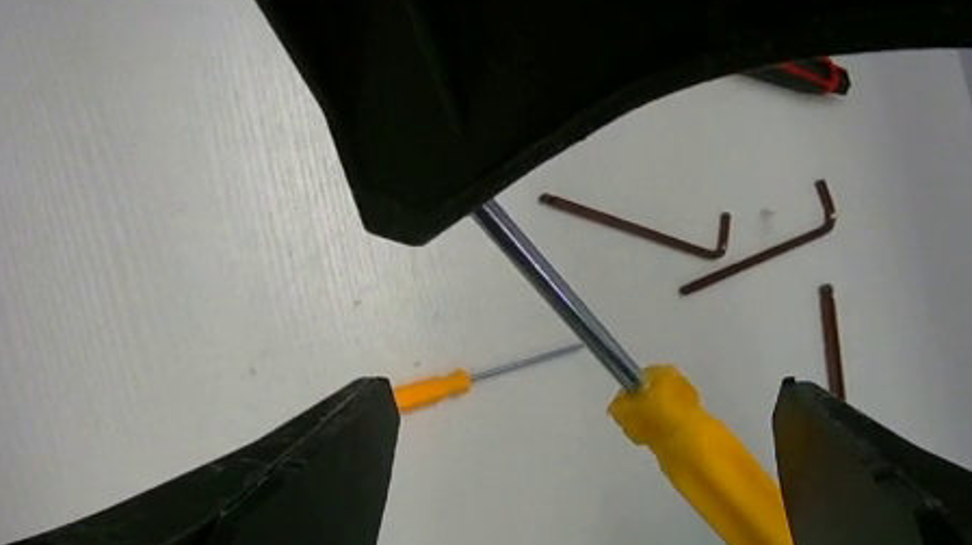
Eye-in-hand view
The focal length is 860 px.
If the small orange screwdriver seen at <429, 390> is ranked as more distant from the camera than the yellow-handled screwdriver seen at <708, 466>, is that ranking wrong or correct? correct
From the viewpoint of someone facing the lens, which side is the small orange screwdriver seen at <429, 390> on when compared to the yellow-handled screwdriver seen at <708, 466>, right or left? right
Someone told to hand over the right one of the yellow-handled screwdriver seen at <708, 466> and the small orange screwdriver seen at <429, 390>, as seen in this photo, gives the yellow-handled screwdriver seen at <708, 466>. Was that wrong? no
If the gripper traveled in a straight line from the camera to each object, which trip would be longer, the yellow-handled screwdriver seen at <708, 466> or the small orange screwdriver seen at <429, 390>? the small orange screwdriver
